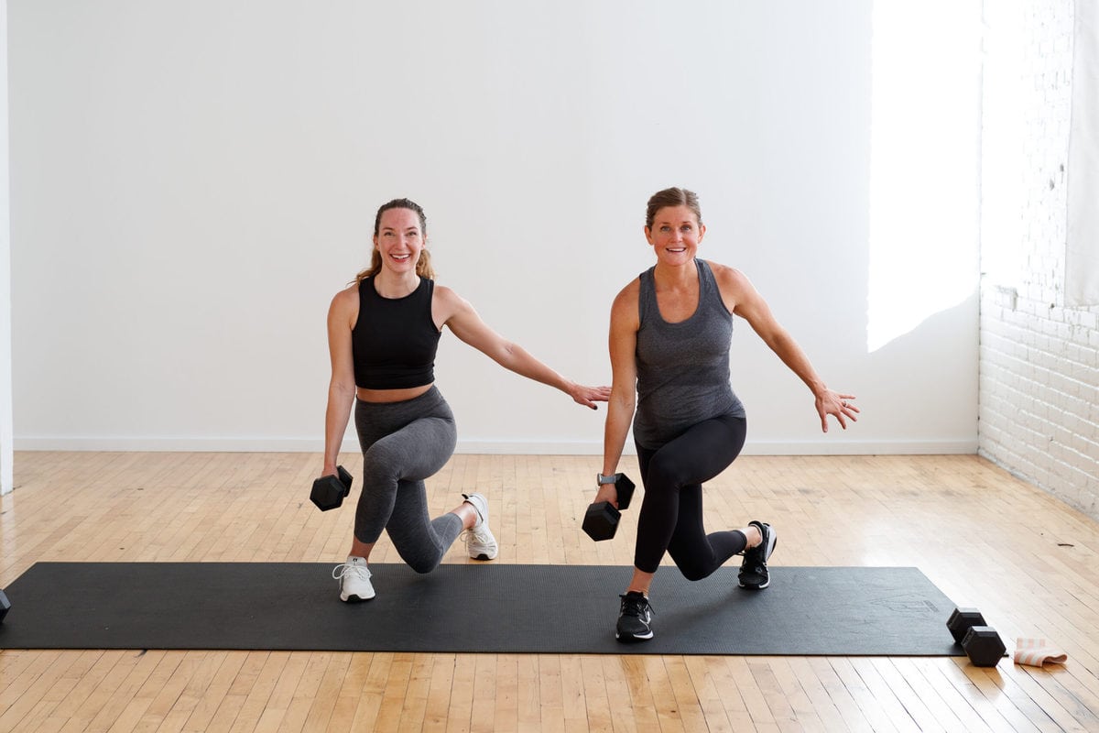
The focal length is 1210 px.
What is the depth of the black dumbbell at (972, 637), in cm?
330.5
